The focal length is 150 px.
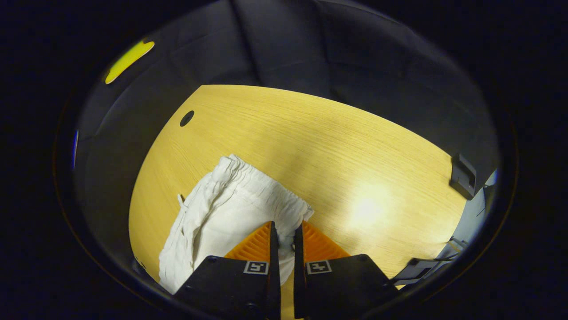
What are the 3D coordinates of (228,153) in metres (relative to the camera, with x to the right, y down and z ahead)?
(-0.086, -0.018, 0.206)

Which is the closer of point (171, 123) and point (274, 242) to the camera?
point (274, 242)

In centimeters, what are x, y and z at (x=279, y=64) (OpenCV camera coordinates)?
(-2.2, -43.5, 42.7)

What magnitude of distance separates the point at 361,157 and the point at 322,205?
79 millimetres

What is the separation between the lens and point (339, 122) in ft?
0.601

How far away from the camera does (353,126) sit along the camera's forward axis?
0.175 metres

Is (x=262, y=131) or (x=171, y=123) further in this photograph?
(x=171, y=123)

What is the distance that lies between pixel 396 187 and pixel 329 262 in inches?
4.96

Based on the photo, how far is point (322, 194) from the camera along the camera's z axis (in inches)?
5.78

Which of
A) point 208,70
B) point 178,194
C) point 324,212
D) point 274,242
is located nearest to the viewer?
point 274,242

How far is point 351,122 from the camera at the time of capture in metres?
0.178

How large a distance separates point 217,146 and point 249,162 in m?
0.083

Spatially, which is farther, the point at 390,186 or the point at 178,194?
the point at 178,194

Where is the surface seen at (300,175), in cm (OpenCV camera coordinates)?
(1.8, 1.5, 16.3)

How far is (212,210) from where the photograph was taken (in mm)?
148

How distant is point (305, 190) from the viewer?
6.01 inches

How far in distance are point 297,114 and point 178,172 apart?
26.1 centimetres

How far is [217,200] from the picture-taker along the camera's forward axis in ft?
0.496

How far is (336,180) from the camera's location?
15.0cm

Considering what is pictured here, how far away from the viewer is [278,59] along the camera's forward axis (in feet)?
1.329

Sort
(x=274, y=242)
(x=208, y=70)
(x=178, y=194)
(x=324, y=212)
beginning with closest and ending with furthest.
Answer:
1. (x=274, y=242)
2. (x=324, y=212)
3. (x=178, y=194)
4. (x=208, y=70)

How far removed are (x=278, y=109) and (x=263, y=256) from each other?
0.231m

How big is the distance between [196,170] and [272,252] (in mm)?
204
